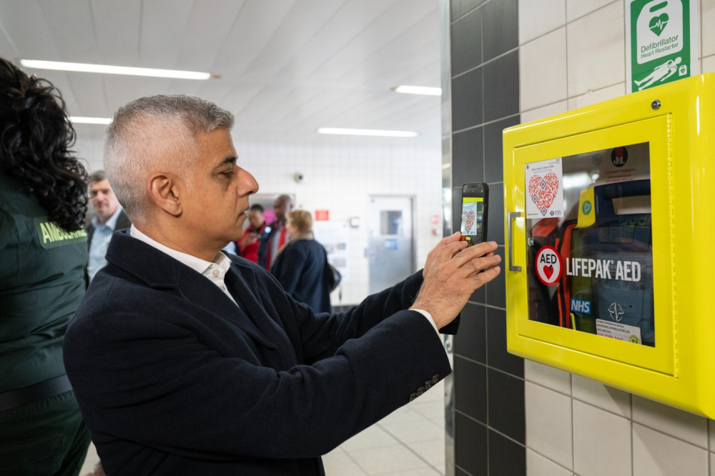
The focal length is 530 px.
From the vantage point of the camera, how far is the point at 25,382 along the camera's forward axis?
1535 mm

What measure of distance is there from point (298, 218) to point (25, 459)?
288 centimetres

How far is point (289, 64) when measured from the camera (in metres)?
4.61

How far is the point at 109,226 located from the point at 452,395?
9.96ft

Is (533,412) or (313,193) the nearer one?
(533,412)

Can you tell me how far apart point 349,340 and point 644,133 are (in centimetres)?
70

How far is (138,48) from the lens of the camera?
13.5ft

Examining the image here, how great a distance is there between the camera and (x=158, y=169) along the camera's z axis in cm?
109

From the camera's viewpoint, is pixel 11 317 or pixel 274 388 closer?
pixel 274 388

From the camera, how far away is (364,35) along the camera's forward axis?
388 centimetres

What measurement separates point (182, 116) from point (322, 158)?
27.1ft

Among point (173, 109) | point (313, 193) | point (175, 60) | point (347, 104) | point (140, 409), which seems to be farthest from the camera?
point (313, 193)

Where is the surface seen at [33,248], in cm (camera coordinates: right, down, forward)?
(-97, 3, 159)

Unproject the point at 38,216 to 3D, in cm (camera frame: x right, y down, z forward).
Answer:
(-98, -6, 163)

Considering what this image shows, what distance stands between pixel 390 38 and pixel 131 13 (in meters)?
1.78

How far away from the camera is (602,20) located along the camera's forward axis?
135cm

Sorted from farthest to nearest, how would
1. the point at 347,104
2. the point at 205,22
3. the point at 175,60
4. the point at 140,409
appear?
1. the point at 347,104
2. the point at 175,60
3. the point at 205,22
4. the point at 140,409

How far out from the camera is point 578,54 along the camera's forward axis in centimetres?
142

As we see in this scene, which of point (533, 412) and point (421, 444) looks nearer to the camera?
point (533, 412)

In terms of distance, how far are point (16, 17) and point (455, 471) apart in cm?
379

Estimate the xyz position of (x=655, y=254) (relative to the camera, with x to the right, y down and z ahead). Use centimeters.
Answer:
(57, 3, 102)

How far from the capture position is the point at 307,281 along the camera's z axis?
426 centimetres

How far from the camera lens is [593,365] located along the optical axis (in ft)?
3.83
